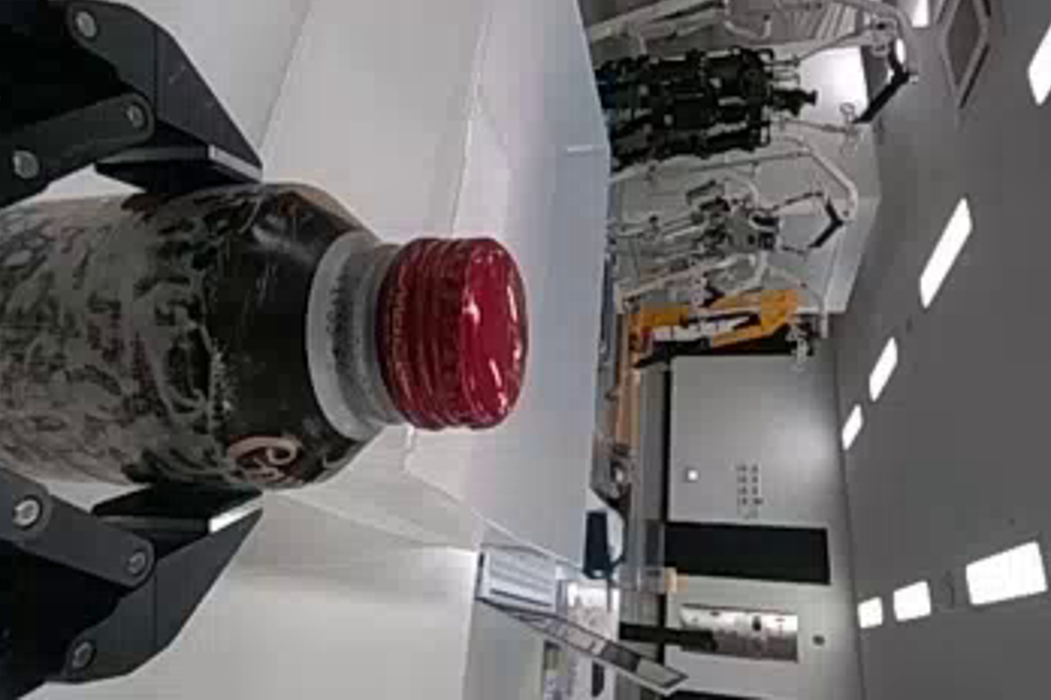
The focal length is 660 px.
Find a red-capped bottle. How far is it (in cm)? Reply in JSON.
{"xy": [221, 333], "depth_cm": 11.7}
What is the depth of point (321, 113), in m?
0.262
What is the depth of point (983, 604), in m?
3.965
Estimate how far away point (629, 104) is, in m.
2.840
